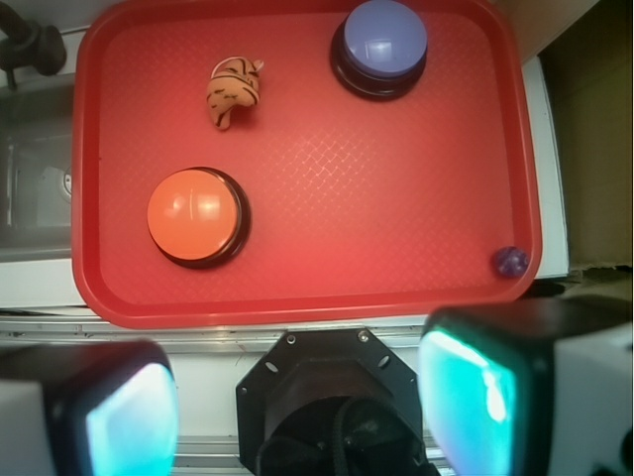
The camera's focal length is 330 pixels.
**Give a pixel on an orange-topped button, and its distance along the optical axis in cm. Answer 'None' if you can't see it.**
(198, 216), 26 cm

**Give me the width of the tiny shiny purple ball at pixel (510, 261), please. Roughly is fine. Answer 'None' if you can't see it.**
roughly 3 cm

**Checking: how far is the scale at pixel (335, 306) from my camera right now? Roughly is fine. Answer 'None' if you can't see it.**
None

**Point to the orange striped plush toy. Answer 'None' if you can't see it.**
(232, 90)

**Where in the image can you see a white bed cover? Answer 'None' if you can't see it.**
None

